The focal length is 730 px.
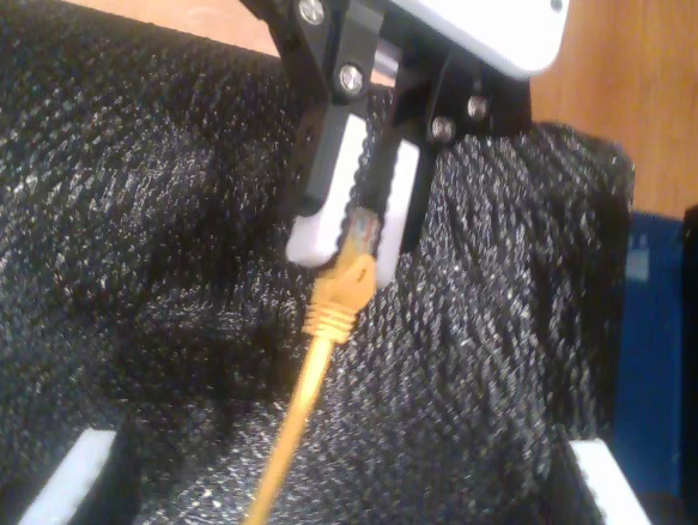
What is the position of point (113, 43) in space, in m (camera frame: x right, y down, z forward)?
(-0.153, -0.142, 0.476)

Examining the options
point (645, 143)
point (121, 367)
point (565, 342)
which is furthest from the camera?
point (645, 143)

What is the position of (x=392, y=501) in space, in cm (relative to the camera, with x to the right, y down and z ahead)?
(2.7, 15.0, 46.0)

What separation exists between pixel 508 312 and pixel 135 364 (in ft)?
0.813

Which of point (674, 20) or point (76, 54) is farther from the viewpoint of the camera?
point (674, 20)

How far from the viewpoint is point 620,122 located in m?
1.158

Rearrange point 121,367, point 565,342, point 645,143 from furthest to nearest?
point 645,143
point 565,342
point 121,367

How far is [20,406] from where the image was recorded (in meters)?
0.420

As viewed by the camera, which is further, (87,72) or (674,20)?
(674,20)

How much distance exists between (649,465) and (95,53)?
1.616 feet

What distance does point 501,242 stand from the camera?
0.512 meters

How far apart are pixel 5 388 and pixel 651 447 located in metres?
0.455

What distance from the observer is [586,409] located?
50.5 cm

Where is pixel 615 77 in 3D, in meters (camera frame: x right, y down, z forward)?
(0.426, -0.295, 1.175)

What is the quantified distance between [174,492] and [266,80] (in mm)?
270

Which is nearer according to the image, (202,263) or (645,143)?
(202,263)

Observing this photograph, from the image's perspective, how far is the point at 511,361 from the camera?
498mm

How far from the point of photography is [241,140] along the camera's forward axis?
482mm

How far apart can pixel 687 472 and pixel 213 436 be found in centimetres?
36.2

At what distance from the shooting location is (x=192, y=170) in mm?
470

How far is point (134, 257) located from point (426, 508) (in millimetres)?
242

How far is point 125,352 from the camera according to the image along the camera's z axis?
43.9cm

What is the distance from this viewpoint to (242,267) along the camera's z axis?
0.466 m
